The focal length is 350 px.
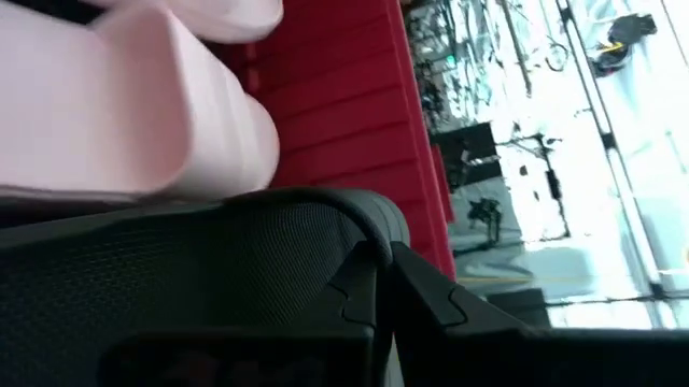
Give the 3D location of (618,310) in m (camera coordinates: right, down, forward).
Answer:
(1.981, 0.837, 2.494)

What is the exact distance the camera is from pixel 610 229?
8.613ft

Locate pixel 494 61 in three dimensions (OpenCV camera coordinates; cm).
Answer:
(143.2, -129.0, 332.5)

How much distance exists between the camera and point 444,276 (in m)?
0.078

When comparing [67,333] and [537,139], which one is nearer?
[67,333]

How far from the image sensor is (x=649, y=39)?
288.6cm

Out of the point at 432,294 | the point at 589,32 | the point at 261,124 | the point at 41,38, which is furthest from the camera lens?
the point at 589,32

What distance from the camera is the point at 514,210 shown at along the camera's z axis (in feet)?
9.154

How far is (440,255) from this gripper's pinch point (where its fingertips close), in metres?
0.150

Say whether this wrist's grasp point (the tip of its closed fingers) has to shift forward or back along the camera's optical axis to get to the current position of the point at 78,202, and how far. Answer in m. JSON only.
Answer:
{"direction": "forward", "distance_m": 0.029}

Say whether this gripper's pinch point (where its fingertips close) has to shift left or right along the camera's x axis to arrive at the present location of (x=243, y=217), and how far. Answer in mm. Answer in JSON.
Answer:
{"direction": "left", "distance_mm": 48}

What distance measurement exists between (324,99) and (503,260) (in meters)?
2.851

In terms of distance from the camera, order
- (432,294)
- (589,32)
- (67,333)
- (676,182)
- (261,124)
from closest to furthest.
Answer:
1. (432,294)
2. (67,333)
3. (261,124)
4. (676,182)
5. (589,32)

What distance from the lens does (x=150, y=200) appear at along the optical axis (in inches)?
6.27

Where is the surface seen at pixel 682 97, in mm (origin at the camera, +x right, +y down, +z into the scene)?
(2633, -770, 2695)

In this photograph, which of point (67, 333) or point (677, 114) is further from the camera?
point (677, 114)

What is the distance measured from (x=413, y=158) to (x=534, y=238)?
2918 mm

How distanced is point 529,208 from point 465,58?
1.616 m

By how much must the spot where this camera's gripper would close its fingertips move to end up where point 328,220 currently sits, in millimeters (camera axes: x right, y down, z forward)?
(-17, -8, 27)

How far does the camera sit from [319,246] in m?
0.136

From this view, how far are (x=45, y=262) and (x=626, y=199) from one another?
3392mm

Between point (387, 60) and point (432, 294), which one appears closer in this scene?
point (432, 294)

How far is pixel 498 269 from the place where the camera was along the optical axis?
275.7 cm

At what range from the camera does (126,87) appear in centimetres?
16.8

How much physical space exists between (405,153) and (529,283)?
2896 millimetres

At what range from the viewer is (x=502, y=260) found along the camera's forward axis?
276.6 cm

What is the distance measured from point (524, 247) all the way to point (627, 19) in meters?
2.240
